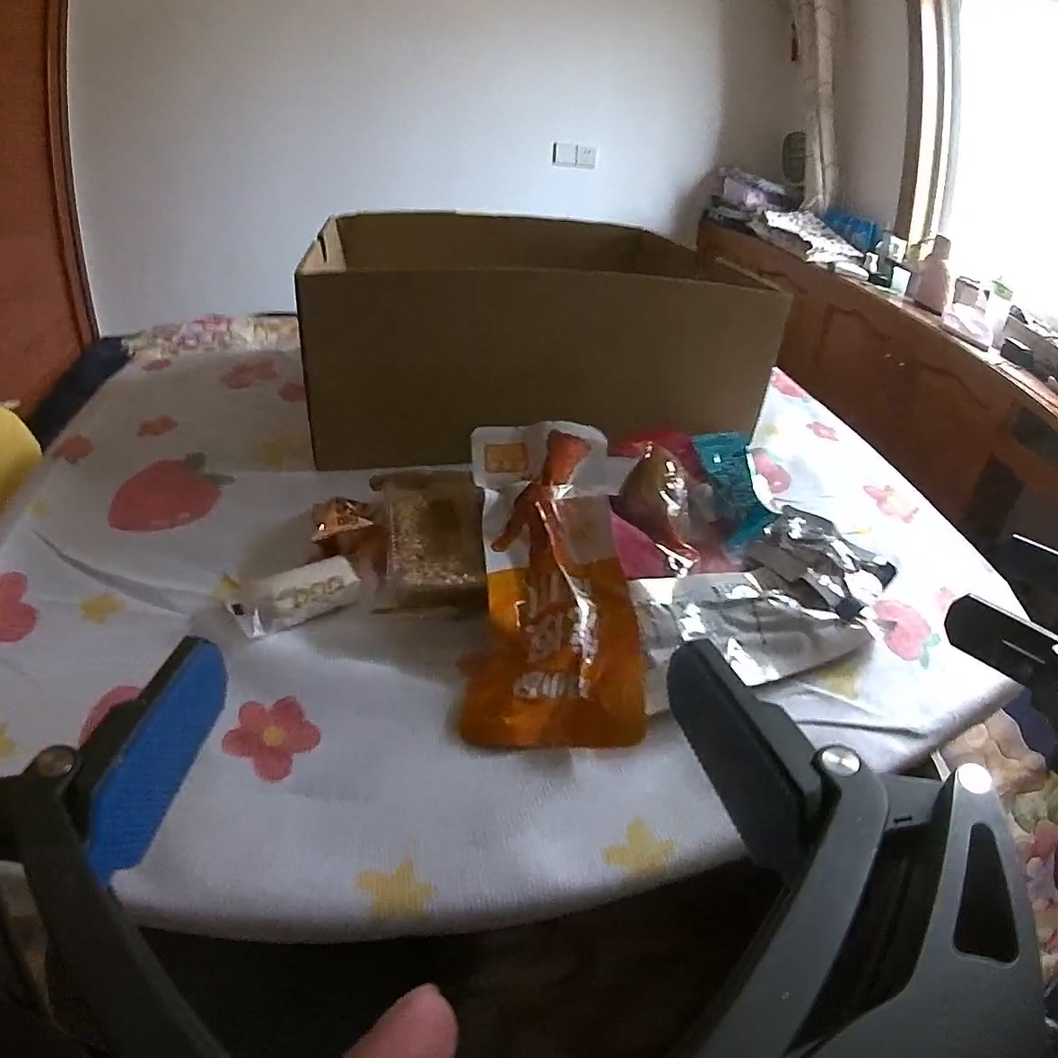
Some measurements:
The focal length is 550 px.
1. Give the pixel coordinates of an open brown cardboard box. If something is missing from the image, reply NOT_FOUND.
(536, 359)
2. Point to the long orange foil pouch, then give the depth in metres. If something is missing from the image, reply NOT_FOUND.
(558, 637), 0.203m
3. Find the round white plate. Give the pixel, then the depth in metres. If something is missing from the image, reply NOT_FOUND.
NOT_FOUND
